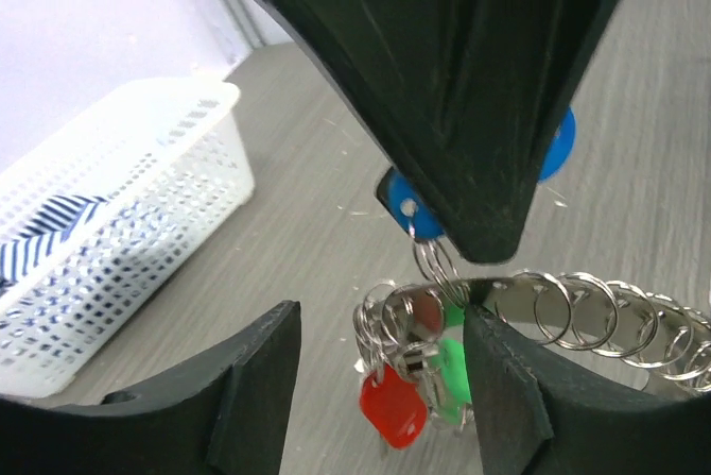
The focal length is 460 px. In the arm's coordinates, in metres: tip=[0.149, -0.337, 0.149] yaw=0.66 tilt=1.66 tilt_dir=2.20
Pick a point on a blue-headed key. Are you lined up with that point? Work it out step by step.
Blue-headed key: at (410, 207)
Going straight down, the gripper lands at: (382, 313)
Error right in the picture: about 0.025 m
Error up in the picture: about -0.010 m (as if seen from straight overhead; perspective puts the point's pixel above the landing spot)
Picture right, in the arm's axes = (cos(yaw), sin(yaw)) = (cos(0.66), sin(0.66)) = (0.790, 0.613)
Picture up, in the arm's axes = (-sin(yaw), cos(yaw)) = (-0.613, 0.790)
Move = error right * picture right + error up * picture up = 0.025 * (0.790, 0.613) + (-0.010) * (-0.613, 0.790) = (0.026, 0.007) m
Target = tip + move = (0.149, -0.337) + (0.026, 0.007) = (0.175, -0.330) m
Distance to move = sqrt(0.026^2 + 0.007^2) = 0.027 m
Lined up (within 0.02 m)? 0.027 >= 0.02, so no
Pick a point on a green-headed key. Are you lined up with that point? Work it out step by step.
Green-headed key: at (453, 367)
Going straight down, the gripper lands at: (382, 313)
Error right in the picture: about 0.016 m
Error up in the picture: about -0.007 m
Picture right, in the arm's axes = (cos(yaw), sin(yaw)) = (cos(0.66), sin(0.66)) = (0.790, 0.613)
Picture up, in the arm's axes = (-sin(yaw), cos(yaw)) = (-0.613, 0.790)
Move = error right * picture right + error up * picture up = 0.016 * (0.790, 0.613) + (-0.007) * (-0.613, 0.790) = (0.017, 0.004) m
Target = tip + move = (0.149, -0.337) + (0.017, 0.004) = (0.166, -0.333) m
Distance to move = sqrt(0.017^2 + 0.004^2) = 0.017 m
Lined up (within 0.02 m)? 0.017 < 0.02, so yes
